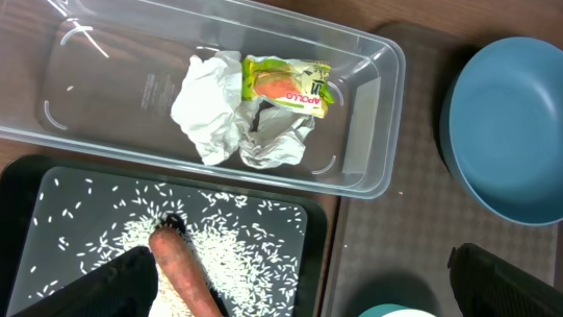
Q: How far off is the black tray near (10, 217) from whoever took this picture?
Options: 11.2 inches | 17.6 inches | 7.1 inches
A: 11.2 inches
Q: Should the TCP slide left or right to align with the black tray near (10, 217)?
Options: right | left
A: left
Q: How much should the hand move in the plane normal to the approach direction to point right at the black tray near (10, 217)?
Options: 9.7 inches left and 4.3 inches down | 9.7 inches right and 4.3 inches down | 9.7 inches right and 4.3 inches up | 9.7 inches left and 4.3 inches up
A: 9.7 inches left and 4.3 inches down
